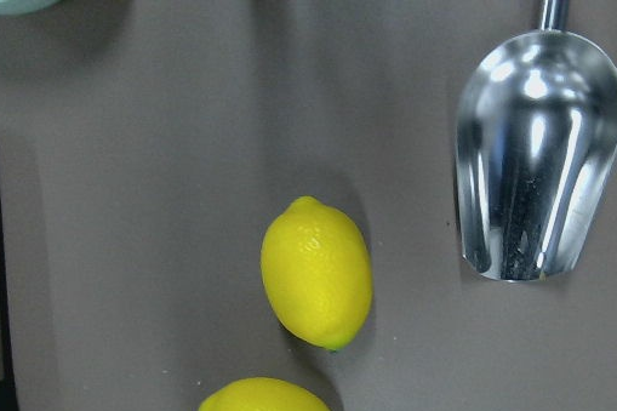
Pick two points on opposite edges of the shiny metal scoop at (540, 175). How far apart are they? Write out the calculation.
Real size ≈ 15.2 cm
Opposite edges: (540, 23), (540, 278)
Size in the image = 278 - 23 = 255 px
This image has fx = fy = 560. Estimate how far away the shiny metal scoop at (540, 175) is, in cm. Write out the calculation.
Depth = focal length * real size / size in the image = 560 * 15.2 / 255 = 33.4 cm
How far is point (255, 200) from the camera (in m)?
0.37
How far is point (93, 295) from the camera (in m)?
0.38
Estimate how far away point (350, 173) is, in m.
0.37
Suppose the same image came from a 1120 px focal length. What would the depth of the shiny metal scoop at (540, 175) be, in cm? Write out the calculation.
Depth = focal length * real size / size in the image = 1120 * 15.2 / 255 = 66.8 cm
